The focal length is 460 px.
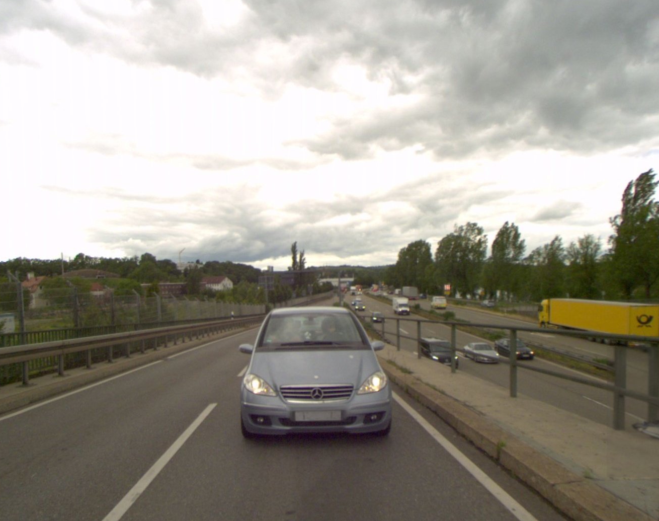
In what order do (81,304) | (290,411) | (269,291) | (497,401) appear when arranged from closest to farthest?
(290,411) < (497,401) < (81,304) < (269,291)

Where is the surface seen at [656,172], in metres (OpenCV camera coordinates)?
(45.62, -11.90, 70.98)

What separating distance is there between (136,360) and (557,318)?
5182cm

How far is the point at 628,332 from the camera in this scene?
42440 mm

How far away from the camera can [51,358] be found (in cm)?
897

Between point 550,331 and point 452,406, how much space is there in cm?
5438

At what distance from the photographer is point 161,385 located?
9845 millimetres

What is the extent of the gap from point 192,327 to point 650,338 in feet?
127

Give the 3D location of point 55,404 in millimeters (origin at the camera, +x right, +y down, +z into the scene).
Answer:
(-5172, 2678, 7892)

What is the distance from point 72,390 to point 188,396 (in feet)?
8.56

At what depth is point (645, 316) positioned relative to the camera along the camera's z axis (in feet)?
132

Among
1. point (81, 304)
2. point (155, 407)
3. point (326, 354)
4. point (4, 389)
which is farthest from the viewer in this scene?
point (81, 304)

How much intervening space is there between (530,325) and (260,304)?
35.8 m

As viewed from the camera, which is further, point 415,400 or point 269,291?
point 269,291

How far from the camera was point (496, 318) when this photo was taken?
7215 centimetres

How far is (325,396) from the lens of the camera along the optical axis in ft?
15.7

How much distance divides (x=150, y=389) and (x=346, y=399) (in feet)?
20.1

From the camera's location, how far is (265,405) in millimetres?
4947

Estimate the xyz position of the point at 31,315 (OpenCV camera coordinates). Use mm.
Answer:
(-6986, 1291, 9990)

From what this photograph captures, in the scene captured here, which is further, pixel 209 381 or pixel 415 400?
pixel 209 381

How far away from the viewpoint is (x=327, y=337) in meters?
6.67

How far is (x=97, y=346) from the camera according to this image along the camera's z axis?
11.2m

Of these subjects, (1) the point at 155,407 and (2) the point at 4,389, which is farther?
(2) the point at 4,389
